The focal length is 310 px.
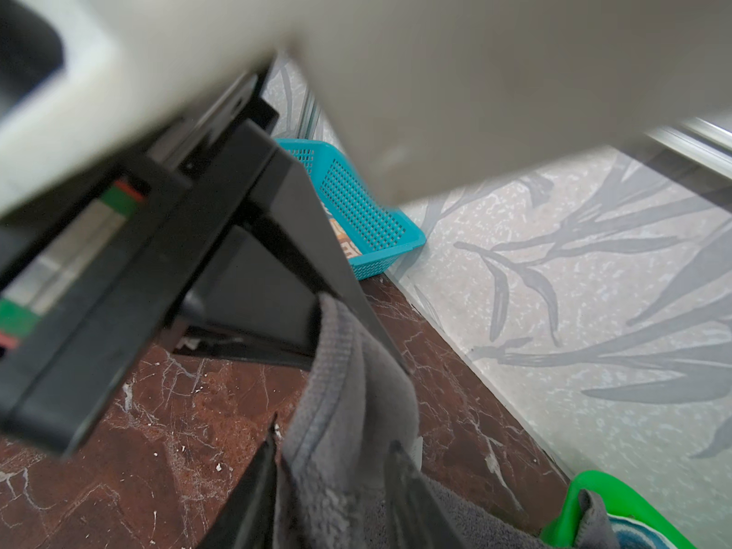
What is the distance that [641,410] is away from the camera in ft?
1.52

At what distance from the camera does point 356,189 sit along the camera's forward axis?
68.7 cm

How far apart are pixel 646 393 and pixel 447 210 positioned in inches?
14.12

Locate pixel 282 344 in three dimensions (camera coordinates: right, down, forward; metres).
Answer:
(-0.020, 0.016, 0.071)

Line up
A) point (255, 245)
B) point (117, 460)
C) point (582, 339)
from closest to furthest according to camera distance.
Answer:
point (255, 245)
point (117, 460)
point (582, 339)

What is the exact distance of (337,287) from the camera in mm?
85

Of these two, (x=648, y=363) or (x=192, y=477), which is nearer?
(x=192, y=477)

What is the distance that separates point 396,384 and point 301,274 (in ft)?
0.15

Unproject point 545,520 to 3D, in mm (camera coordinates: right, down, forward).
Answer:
(230, 300, 435)

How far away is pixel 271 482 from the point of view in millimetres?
76

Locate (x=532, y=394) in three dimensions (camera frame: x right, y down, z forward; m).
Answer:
(0.270, 0.185, 0.550)

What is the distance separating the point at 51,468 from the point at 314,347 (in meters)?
0.36

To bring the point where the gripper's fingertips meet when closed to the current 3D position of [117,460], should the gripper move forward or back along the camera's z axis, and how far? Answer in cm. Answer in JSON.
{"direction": "forward", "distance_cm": 18.3}

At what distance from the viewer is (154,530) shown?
0.26 m

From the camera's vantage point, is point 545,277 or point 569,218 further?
point 545,277

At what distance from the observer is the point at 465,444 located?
18.08 inches

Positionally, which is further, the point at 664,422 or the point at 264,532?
the point at 664,422

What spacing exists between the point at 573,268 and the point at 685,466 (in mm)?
262

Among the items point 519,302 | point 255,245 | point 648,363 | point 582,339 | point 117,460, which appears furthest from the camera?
point 519,302

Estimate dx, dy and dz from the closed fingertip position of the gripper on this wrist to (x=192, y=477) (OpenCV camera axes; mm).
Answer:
(-164, 143, 201)

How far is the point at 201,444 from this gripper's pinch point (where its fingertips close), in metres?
0.30

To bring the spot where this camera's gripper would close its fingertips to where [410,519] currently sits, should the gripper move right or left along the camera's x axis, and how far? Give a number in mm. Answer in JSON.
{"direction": "right", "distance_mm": 22}

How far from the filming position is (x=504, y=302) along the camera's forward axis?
55.0cm

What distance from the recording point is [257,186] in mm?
69

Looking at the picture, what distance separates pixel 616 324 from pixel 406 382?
1.558ft

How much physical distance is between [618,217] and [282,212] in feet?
1.62

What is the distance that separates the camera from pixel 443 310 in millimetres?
628
